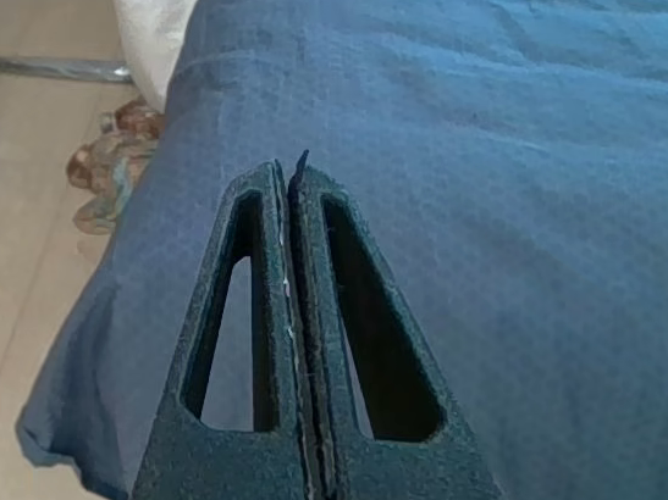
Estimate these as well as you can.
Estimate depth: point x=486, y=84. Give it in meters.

Around 0.426 m.

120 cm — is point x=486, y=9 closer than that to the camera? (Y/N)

Y.

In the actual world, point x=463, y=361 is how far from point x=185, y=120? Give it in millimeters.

Around 193 mm.

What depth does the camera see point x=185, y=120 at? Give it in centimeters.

Around 42.4 cm.

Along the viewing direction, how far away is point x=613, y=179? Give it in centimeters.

Around 39.2 cm.

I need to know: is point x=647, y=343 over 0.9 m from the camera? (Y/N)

N.

